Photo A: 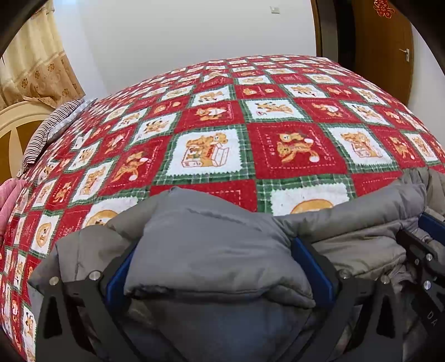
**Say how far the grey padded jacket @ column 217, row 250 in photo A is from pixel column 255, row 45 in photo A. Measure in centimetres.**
190.3

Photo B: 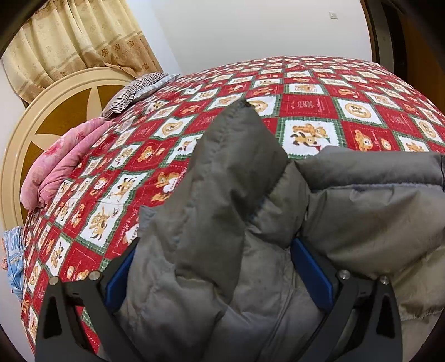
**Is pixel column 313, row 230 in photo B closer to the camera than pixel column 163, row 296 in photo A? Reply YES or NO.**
NO

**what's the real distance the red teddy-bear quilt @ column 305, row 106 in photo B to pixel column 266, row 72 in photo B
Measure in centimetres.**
37.1

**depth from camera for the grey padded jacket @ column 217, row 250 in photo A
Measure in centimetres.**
7.1

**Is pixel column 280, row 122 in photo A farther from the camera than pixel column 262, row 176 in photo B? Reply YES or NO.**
YES

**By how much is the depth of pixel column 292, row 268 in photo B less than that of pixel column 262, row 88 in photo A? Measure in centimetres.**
20.8

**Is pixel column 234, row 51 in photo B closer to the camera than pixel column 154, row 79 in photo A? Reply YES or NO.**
NO

